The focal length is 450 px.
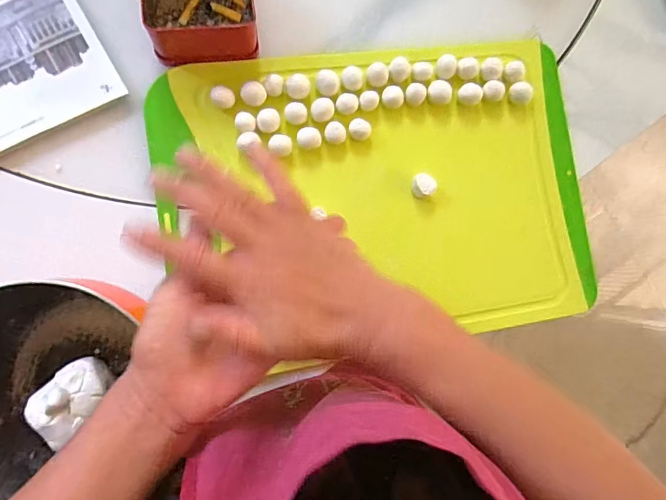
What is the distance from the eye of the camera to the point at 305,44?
0.454m

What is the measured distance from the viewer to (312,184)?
1.417 ft

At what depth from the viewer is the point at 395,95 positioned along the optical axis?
1.429 feet

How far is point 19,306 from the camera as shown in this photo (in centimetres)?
38.6

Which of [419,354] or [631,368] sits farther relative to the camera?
[631,368]

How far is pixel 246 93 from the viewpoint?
41.3 cm

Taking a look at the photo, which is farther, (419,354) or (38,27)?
(38,27)

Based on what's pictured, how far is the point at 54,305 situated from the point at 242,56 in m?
0.281

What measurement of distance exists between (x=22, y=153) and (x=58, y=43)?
103 millimetres

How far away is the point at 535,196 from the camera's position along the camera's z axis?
0.471 m

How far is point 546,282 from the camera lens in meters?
0.465

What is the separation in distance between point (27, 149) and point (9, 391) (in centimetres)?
20.9

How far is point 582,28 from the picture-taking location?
0.507 metres

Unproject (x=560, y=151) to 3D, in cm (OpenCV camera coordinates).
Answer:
(24.6, -10.6, 48.3)

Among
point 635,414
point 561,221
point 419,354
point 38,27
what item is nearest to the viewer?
point 419,354

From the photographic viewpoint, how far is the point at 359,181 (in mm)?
442

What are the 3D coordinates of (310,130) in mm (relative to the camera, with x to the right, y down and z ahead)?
(-21, -112, 420)

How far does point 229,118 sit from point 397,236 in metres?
0.196

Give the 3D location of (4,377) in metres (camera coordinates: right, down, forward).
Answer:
(-0.277, 0.107, 0.388)

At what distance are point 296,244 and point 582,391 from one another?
1328 mm

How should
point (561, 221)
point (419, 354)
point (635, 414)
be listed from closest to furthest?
point (419, 354) < point (561, 221) < point (635, 414)

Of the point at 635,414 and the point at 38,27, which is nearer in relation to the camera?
the point at 38,27

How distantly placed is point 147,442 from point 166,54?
0.331 m
